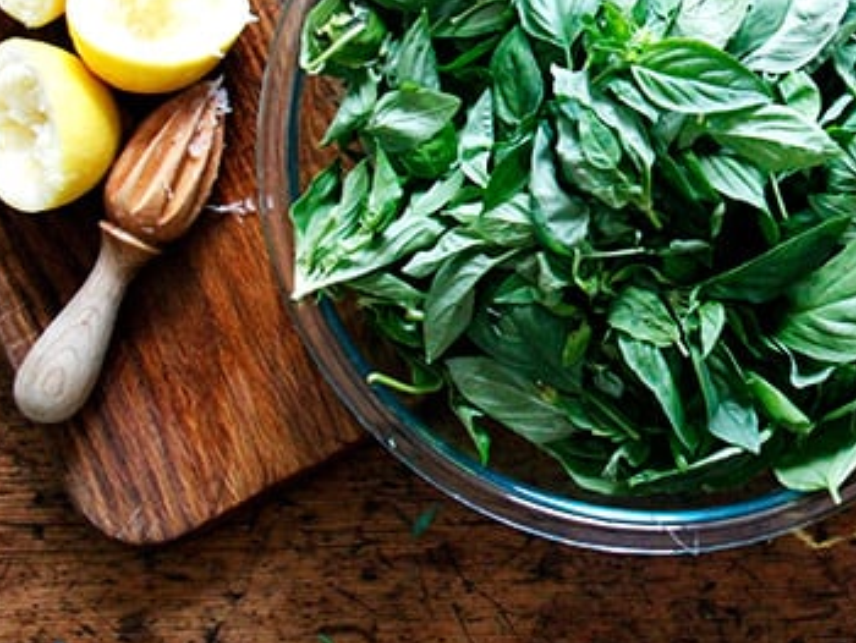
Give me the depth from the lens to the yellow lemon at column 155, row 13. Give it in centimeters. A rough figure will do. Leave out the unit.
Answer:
86
